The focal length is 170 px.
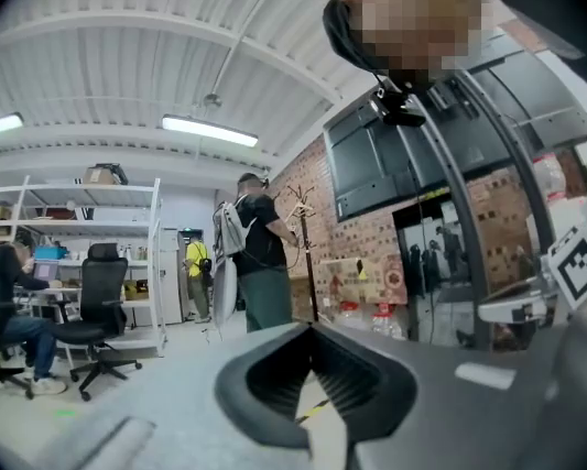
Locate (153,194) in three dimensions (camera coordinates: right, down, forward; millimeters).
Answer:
(-1519, -457, 1505)

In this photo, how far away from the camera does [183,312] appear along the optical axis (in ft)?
8.604

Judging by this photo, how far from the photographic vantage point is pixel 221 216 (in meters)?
1.110

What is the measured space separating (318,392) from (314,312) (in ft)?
2.473

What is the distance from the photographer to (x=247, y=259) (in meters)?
1.051

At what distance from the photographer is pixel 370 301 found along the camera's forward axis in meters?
0.919

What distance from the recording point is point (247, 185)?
1.317m

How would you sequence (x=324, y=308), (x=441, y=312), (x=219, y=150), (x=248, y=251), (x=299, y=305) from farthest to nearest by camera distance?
1. (x=219, y=150)
2. (x=299, y=305)
3. (x=324, y=308)
4. (x=248, y=251)
5. (x=441, y=312)

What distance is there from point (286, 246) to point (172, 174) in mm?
2099

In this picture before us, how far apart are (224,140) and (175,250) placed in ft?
6.921

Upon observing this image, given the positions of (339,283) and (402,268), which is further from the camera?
(339,283)

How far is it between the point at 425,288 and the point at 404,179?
56.5 centimetres

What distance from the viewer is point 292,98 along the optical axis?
5.675 feet

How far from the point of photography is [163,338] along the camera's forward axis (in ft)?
5.086

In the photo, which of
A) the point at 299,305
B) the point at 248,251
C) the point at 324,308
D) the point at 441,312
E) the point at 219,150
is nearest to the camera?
the point at 441,312

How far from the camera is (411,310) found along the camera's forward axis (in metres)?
0.722

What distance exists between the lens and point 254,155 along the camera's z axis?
259.9 cm

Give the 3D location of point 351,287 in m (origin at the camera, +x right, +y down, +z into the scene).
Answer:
(0.388, 0.352, 1.041)

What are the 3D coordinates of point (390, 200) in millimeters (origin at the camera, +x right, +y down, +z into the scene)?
(356, -130, 559)

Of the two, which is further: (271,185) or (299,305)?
(271,185)

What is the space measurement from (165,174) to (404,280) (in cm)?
315.1

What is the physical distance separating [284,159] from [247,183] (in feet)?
4.691

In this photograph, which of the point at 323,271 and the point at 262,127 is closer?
the point at 323,271
